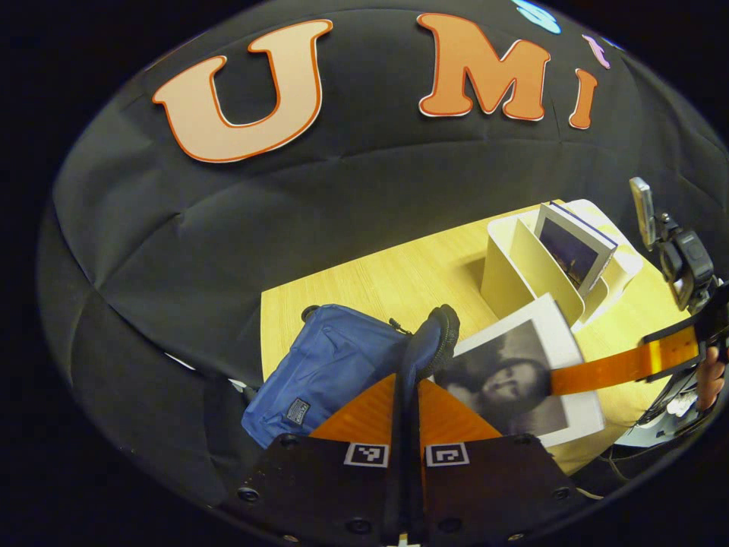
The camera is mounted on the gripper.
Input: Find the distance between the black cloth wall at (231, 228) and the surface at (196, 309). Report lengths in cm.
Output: 27.3
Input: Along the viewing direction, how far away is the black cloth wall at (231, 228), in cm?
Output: 47.3
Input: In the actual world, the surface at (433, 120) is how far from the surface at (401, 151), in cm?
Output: 10.2
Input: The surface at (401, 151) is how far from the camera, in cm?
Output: 43.1
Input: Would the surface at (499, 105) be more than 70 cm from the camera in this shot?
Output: no
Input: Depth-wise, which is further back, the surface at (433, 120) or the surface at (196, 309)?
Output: surface at (196, 309)
